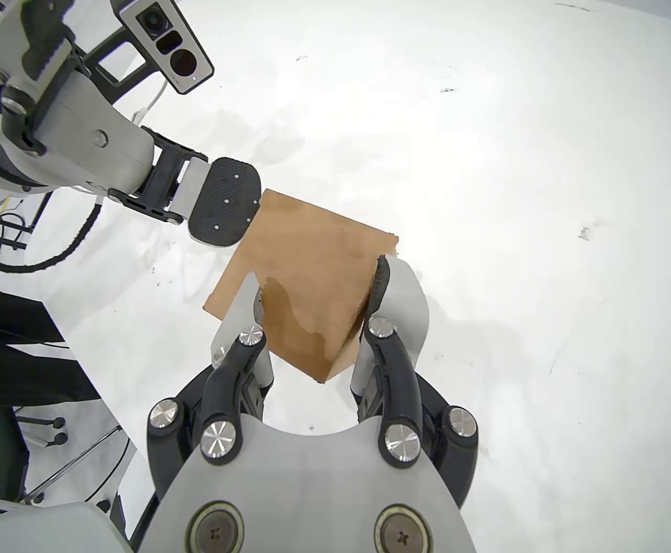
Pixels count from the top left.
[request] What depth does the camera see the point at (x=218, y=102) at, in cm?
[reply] 31.1 centimeters
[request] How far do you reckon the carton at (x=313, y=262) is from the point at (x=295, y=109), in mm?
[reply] 224 millimeters
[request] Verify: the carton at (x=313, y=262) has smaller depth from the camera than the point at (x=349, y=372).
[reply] yes
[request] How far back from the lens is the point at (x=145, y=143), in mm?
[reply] 143 millimeters
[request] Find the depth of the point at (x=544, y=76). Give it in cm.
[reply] 18.3 centimeters
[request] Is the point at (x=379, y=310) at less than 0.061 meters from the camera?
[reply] no
